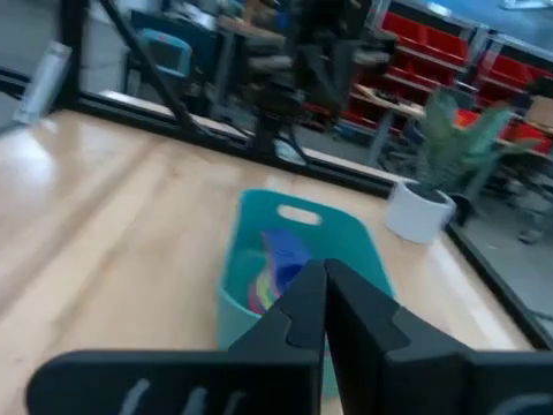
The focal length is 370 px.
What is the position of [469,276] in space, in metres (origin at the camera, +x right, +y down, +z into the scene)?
(0.287, 0.102, 0.544)

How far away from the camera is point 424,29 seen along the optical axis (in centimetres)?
407.8

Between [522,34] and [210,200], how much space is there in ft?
17.66

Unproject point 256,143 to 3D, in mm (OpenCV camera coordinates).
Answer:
(-37, -118, 690)

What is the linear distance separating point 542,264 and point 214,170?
325.6 centimetres

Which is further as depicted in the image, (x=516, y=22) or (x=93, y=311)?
(x=516, y=22)

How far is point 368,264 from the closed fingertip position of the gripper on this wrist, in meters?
0.28

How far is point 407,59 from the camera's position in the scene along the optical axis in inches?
161.48

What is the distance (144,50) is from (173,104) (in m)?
0.10

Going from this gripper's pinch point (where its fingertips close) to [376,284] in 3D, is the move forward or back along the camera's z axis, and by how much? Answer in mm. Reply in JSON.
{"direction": "forward", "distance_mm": 231}

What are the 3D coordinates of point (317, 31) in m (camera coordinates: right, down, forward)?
(0.047, -0.201, 0.423)

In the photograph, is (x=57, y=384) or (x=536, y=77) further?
(x=536, y=77)

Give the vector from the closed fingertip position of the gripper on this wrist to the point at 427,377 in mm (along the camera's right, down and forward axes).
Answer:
(5, 1, -66)

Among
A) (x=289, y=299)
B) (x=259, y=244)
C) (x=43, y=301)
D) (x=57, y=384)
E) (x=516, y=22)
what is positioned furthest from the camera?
(x=516, y=22)

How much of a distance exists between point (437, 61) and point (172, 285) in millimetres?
4487

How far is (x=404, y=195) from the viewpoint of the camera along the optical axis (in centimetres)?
58.4

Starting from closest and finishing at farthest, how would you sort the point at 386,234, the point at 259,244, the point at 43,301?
1. the point at 43,301
2. the point at 259,244
3. the point at 386,234

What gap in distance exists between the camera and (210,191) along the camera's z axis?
1.767 feet

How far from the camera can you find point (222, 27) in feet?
8.23

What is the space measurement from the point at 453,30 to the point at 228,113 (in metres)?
3.09

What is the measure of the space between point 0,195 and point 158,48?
2373 mm

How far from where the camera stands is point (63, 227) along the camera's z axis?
0.38m

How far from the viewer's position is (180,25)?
2.48m

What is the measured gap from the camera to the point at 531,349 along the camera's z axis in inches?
16.72

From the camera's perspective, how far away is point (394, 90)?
159.80 inches

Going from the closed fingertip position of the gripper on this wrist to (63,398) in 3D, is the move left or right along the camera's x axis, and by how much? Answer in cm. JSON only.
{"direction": "left", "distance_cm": 3.4}

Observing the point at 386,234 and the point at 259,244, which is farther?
the point at 386,234
